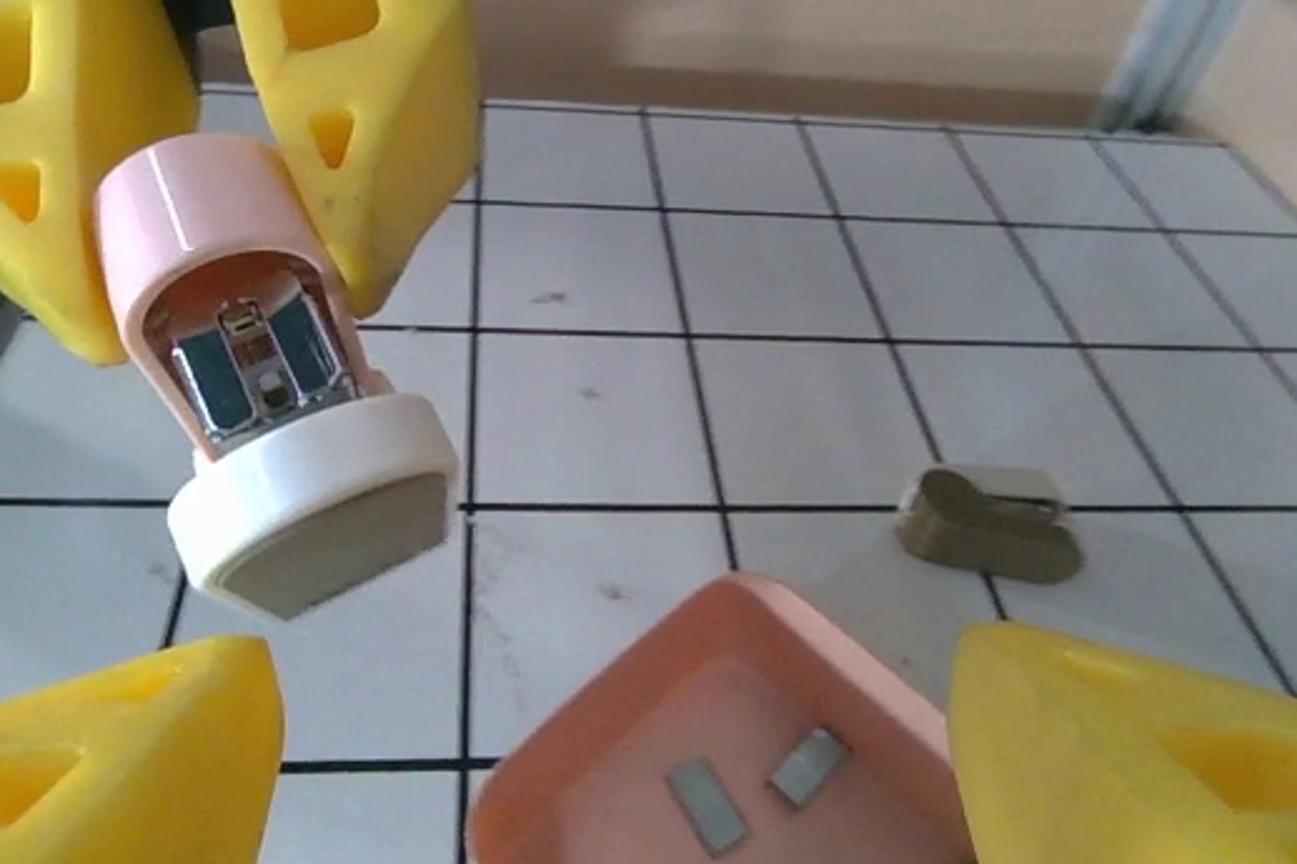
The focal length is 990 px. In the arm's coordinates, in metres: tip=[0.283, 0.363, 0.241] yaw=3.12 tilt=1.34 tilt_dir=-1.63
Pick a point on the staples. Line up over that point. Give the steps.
Staples: pixel (707, 807)
Spot straight below the gripper: below the picture
Gap right in the picture: about 0.064 m
Gap up in the picture: about 0.087 m
Picture right, in the arm's axes = (cos(yaw), sin(yaw)) = (cos(3.12), sin(3.12)) = (-1.000, 0.022)
Picture up, in the arm's axes = (-sin(yaw), cos(yaw)) = (-0.022, -1.000)
Move = gap right * picture right + gap up * picture up = 0.064 * (-1.000, 0.022) + 0.087 * (-0.022, -1.000) = (-0.066, -0.086) m
New position = tip + move = (0.283, 0.363) + (-0.066, -0.086) = (0.217, 0.277) m
Length of the move = sqrt((-0.066)^2 + (-0.086)^2) = 0.108 m
Lined up before moving (within 0.02 m)? 0.108 >= 0.02, so no
